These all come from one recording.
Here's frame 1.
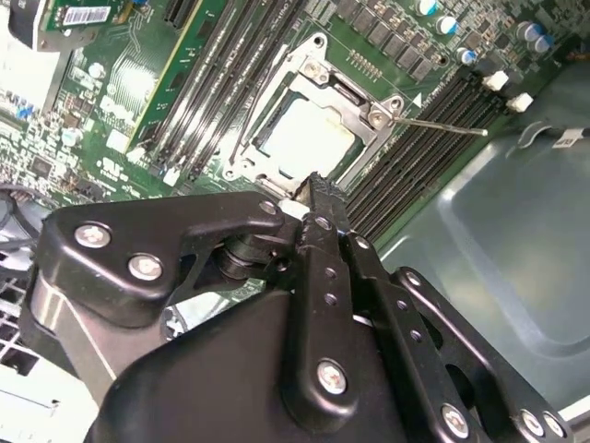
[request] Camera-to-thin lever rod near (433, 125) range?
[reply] 211 mm.
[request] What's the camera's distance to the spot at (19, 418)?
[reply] 238 mm.
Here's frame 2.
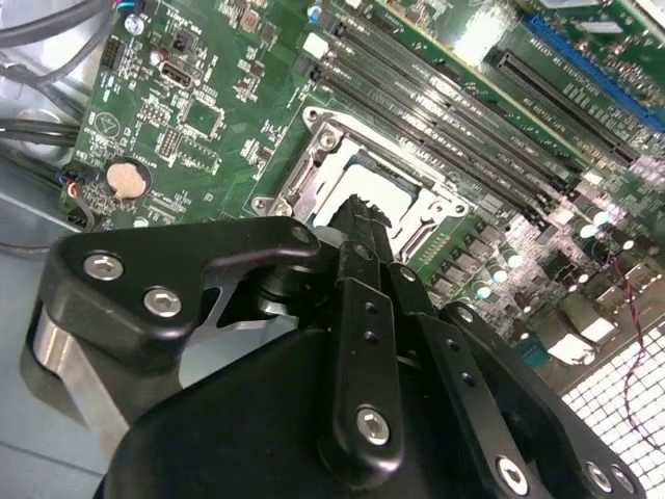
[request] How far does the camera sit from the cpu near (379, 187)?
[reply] 211 mm.
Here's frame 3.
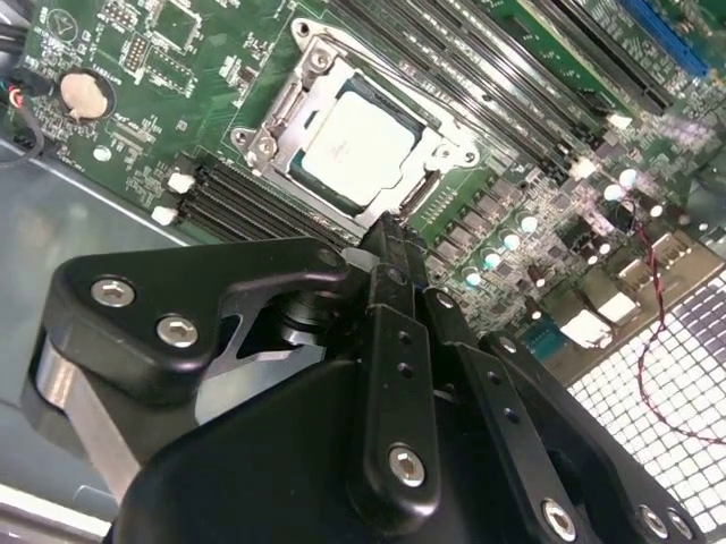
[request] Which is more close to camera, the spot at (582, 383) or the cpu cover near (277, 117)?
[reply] The cpu cover near (277, 117).
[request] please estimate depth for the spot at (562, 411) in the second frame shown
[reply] 91 mm.
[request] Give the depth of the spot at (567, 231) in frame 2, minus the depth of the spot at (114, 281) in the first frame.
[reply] 169 mm.
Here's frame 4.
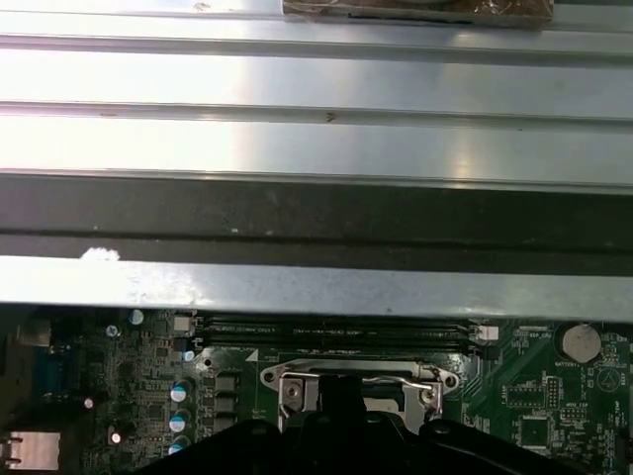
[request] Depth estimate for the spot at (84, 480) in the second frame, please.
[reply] 142 mm.
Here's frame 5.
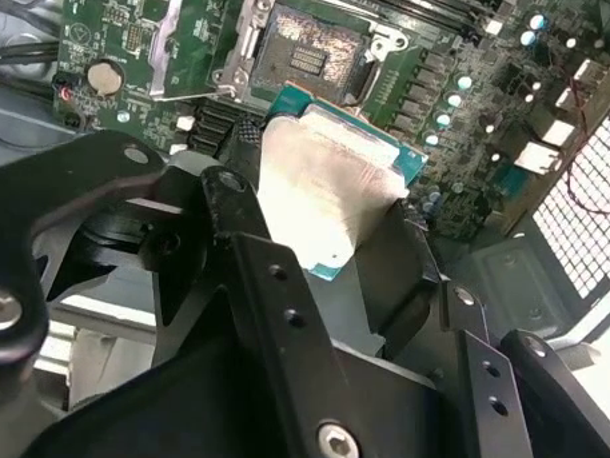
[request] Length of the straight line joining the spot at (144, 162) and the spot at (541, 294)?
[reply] 257 mm.
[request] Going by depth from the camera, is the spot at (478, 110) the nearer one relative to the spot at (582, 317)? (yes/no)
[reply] No.
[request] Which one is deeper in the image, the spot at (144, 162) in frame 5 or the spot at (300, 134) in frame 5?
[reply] The spot at (300, 134) in frame 5.
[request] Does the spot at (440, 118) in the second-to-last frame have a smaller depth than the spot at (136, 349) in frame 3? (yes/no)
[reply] No.
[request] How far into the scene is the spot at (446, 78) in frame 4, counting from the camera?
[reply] 235 mm.
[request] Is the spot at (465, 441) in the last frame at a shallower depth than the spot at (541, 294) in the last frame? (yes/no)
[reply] Yes.
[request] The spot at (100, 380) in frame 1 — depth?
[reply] 61 mm.
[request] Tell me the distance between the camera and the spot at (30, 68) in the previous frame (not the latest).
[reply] 229 mm.
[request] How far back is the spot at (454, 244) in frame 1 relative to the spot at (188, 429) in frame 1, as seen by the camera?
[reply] 158 mm.
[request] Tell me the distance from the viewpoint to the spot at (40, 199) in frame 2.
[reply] 226 mm.
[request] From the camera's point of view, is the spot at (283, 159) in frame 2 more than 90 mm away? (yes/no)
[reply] Yes.
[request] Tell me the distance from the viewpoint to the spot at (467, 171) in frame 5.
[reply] 361 mm.
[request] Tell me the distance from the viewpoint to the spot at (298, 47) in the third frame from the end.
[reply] 192 mm.
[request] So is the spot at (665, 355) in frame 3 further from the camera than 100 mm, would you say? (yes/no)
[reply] Yes.
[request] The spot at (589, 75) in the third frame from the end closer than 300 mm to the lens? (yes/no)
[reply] Yes.
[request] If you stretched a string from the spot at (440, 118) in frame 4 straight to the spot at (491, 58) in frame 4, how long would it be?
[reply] 48 mm.
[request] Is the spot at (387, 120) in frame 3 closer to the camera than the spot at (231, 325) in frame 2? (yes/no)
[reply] No.
